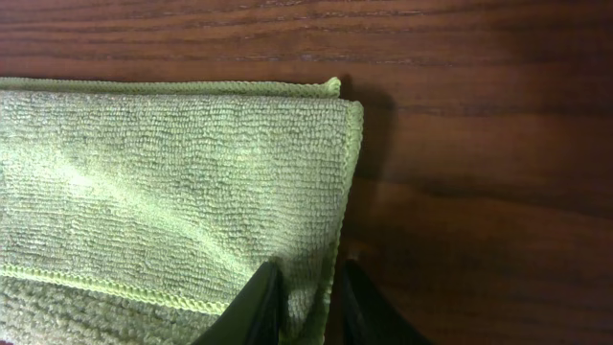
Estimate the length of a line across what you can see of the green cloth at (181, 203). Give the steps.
True size ≈ 9.0 cm
Opposite edges: (181, 83), (181, 309)
Size in the image = 309 - 83 = 226 px
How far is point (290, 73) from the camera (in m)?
0.121
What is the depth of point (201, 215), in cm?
10.6
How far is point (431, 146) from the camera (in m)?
0.103
